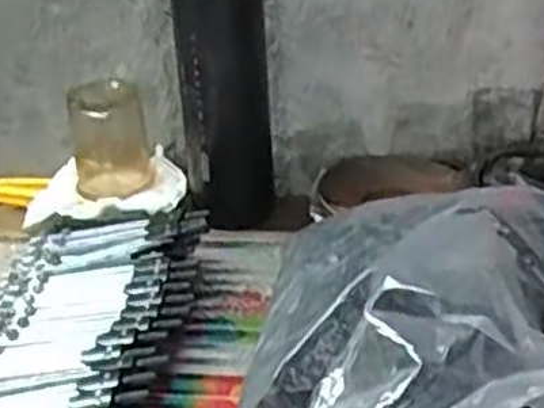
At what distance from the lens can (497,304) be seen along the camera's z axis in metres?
0.322

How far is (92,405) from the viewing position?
438 mm

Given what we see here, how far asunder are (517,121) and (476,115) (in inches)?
1.26

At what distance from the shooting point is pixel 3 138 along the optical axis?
2.286 ft

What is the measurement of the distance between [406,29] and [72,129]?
0.259 meters

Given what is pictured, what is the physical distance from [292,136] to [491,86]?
0.156 meters

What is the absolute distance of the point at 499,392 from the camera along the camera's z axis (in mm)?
288

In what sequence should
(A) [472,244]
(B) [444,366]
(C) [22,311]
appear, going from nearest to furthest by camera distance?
(B) [444,366] < (A) [472,244] < (C) [22,311]

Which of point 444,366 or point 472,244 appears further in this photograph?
point 472,244

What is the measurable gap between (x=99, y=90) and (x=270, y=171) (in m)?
0.140

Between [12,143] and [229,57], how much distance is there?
0.660 ft

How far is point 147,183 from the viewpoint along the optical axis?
676 mm

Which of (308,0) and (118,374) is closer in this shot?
(118,374)

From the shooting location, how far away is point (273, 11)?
2.109 feet

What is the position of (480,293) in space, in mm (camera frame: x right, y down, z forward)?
(76, 33, 324)

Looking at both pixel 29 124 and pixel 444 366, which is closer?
pixel 444 366

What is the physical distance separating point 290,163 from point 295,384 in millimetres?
367

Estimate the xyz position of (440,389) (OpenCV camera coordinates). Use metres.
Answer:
(0.059, 0.065, 0.310)

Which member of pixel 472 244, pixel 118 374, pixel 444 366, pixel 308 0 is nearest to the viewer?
pixel 444 366

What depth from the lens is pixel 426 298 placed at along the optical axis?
1.077ft

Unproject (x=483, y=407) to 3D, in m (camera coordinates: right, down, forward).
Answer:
(0.069, 0.066, 0.289)

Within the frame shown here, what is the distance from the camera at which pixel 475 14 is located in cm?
64.0

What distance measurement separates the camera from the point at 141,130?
675mm
